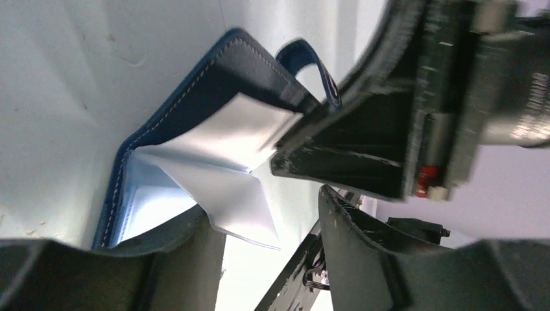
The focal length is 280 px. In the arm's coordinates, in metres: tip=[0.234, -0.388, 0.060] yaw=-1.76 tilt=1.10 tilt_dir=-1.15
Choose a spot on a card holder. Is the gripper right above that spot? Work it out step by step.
Card holder: pixel (186, 160)
Going straight down, the gripper lands at: (225, 178)
Gap right in the image: about -0.016 m
Gap up in the image: about 0.013 m
Image right, in the arm's axes = (cos(yaw), sin(yaw)) = (cos(-1.76), sin(-1.76)) = (-0.188, -0.982)
Image up, in the arm's axes = (-sin(yaw), cos(yaw)) = (0.982, -0.188)
Move = gap right * image right + gap up * image up = -0.016 * (-0.188, -0.982) + 0.013 * (0.982, -0.188) = (0.016, 0.013) m
Goal = tip + move = (0.234, -0.388) + (0.016, 0.013) = (0.250, -0.375) m
Distance to move = sqrt(0.016^2 + 0.013^2) = 0.021 m
Lined up (within 0.02 m)? 0.021 >= 0.02, so no
